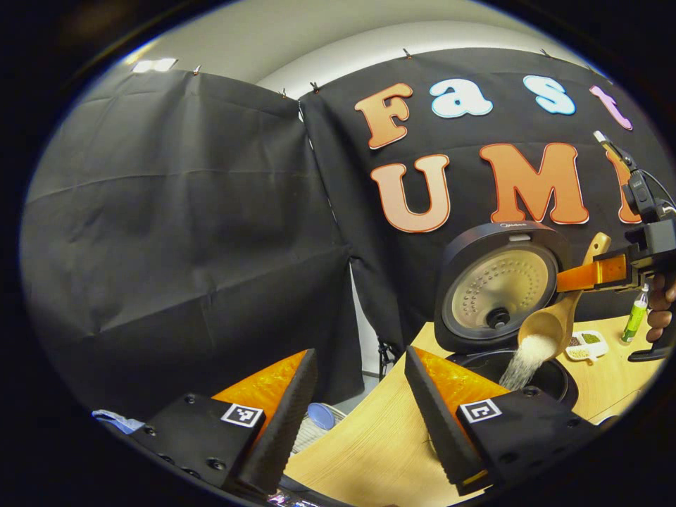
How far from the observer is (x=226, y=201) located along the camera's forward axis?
2.078 ft

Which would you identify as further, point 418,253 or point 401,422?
point 418,253

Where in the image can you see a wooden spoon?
[553,320]

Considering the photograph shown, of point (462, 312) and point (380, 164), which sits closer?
point (462, 312)

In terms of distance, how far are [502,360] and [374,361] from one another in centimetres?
113.0

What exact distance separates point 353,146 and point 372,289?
2.625 feet

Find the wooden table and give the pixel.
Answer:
[381,443]

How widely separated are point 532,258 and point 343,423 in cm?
50.9

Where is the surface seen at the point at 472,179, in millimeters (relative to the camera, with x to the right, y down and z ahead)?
(461, -297, 640)

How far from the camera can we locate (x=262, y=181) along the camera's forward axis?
2.490 ft

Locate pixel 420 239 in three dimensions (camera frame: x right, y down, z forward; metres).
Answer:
(0.329, -0.064, 0.863)

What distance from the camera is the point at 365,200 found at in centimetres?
100.4

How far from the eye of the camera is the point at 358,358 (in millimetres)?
1167

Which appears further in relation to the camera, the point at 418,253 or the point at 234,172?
the point at 418,253

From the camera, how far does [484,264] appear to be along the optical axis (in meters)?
0.270

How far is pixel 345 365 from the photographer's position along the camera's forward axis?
107.7cm

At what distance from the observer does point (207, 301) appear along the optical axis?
53.4 centimetres

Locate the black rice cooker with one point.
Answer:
(501, 310)

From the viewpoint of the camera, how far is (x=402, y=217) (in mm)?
880

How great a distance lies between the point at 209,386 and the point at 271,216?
27.06 inches
